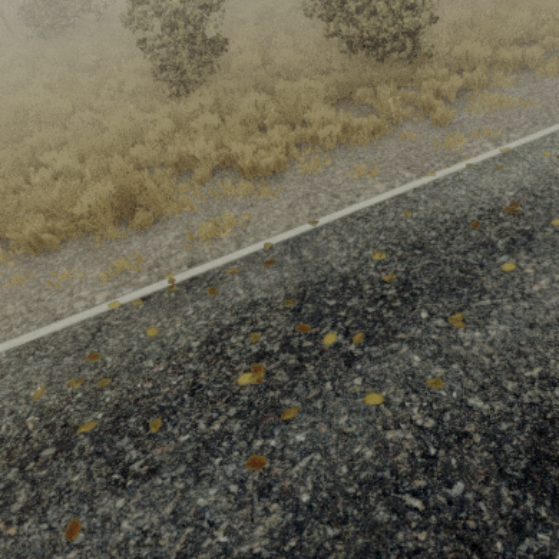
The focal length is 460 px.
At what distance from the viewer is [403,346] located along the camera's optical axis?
3.99 metres

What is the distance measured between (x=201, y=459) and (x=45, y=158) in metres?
7.17

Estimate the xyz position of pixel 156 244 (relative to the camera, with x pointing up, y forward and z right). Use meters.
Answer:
(0.48, 6.38, -1.65)

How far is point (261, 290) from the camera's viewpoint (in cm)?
497

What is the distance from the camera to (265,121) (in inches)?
339

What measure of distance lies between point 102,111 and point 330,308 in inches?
341

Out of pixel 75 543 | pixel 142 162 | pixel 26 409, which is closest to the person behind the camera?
pixel 75 543

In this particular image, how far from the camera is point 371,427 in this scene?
11.4ft

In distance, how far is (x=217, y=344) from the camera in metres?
4.45

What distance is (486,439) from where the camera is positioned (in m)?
3.22

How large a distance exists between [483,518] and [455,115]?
7021 mm

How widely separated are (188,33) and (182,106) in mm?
1706

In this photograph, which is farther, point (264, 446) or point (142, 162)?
point (142, 162)

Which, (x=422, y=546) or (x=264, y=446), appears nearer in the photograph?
(x=422, y=546)

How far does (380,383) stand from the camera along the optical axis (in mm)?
3747

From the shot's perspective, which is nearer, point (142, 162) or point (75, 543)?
point (75, 543)

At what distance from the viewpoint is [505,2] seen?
11.8m

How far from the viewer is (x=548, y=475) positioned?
116 inches

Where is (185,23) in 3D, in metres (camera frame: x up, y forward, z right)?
(5.13, 9.29, -1.85)

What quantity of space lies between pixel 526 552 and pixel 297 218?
14.7 feet

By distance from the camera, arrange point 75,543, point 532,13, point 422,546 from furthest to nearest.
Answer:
point 532,13 → point 75,543 → point 422,546

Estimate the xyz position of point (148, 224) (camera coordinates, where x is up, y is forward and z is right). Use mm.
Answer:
(796, 6724, -1860)

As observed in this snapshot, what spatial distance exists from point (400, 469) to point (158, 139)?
24.8ft
